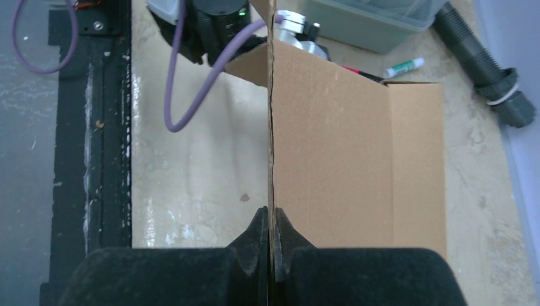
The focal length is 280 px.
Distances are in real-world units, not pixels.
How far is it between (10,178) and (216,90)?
34.9 centimetres

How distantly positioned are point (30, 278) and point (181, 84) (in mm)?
374

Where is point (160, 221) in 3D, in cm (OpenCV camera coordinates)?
(-18.5, 10.6, 44.7)

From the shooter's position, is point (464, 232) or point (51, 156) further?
point (464, 232)

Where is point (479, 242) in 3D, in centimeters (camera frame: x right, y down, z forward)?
(38.0, 16.1, 50.8)

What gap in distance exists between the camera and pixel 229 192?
0.47m

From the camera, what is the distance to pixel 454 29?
53.7 cm

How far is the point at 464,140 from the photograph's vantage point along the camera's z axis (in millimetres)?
540

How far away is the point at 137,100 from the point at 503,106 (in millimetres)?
678

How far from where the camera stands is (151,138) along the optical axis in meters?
0.47

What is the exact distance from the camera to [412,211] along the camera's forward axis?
11.09 inches

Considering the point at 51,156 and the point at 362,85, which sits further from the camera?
the point at 51,156

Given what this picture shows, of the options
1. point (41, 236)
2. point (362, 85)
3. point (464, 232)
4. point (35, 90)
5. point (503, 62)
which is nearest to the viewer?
point (362, 85)

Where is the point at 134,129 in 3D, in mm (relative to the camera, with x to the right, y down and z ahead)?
(-239, -45, 466)

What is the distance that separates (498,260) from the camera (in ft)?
1.66

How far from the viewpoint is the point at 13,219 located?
1.362ft

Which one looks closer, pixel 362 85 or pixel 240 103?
pixel 362 85

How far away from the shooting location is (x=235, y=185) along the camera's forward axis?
471mm

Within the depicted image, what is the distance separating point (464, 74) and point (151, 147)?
0.63 m

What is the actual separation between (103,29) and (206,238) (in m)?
0.40

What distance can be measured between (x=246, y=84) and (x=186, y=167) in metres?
0.18

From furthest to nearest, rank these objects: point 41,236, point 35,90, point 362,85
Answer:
point 35,90, point 41,236, point 362,85

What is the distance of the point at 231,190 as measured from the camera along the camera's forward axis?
0.47 m
